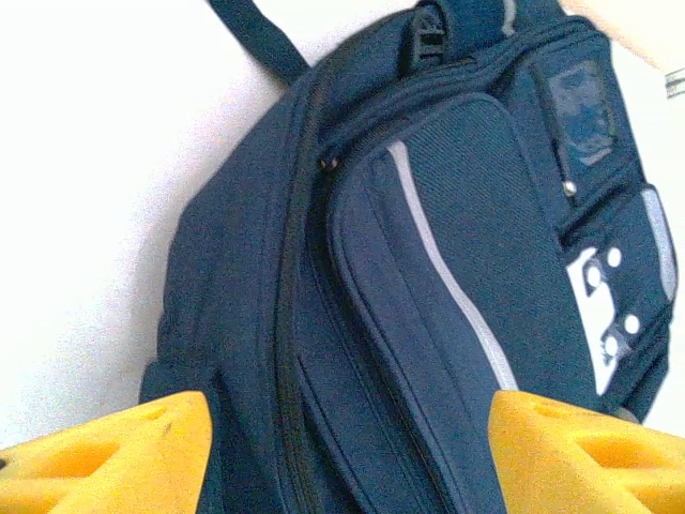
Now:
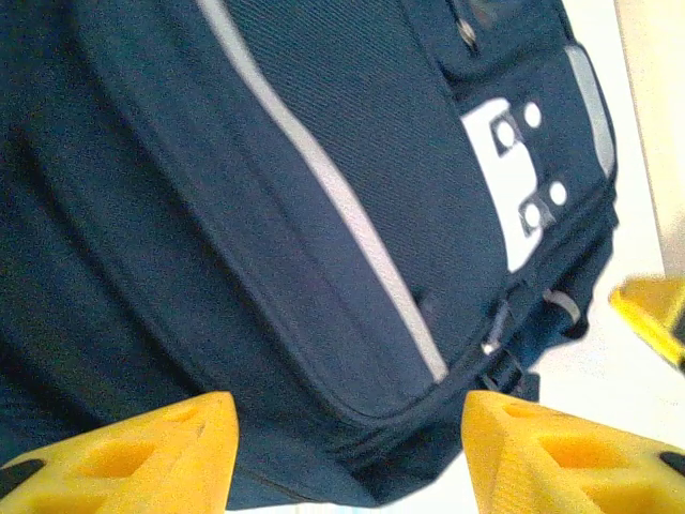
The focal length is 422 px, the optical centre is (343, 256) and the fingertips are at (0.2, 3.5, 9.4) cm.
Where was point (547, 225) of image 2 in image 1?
[621, 353]
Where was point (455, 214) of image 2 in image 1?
[558, 354]
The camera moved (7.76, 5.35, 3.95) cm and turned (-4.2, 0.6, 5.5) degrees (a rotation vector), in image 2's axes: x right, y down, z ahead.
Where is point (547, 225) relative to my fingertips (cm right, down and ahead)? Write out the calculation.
Match in image 1: (621, 353)
Lens distortion: small
Without the rotation = (621, 353) rotated by (4.2, -0.6, -5.5) degrees = (618, 294)
Shift in x = 618 − 547 = 71 px
Pixels from centre = 618 − 343 = 275 px
Depth = (focal length × move right − pixels from centre × move ahead) / shift = (422 × 7.76 − 275 × 3.95) / 71 = (3274.72 − 1086.25) / 71 = 2188.47 / 71 = 30.8 cm
Right of the camera ≈ 15.0 cm
Down from the camera ≈ -2.3 cm
Offset = (right, down, depth) − fingertips = (15.0, -2.3, 30.8) − (0.2, 3.5, 9.4) = (14.8, -5.8, 21.4) cm
Between the fingers? no
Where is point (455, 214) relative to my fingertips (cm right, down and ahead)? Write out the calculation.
Match in image 1: (558, 354)
Lens distortion: small
Without the rotation = (558, 354) rotated by (4.2, -0.6, -5.5) degrees = (557, 301)
Shift in x = 557 − 455 = 102 px
Pixels from centre = 557 − 343 = 214 px
Depth = (focal length × move right − pixels from centre × move ahead) / shift = (422 × 7.76 − 214 × 3.95) / 102 = (3274.72 − 845.3) / 102 = 2429.42 / 102 = 23.8 cm
Right of the camera = (x − centre x) × depth / focal length = (455 − 343) × 23.8 / 422 = 6.3 cm
Down from the camera = (y − centre y) × depth / focal length = (214 − 256) × 23.8 / 422 = -2.4 cm
Offset = (right, down, depth) − fingertips = (6.3, -2.4, 23.8) − (0.2, 3.5, 9.4) = (6.1, -5.9, 14.4) cm
Between the fingers? no
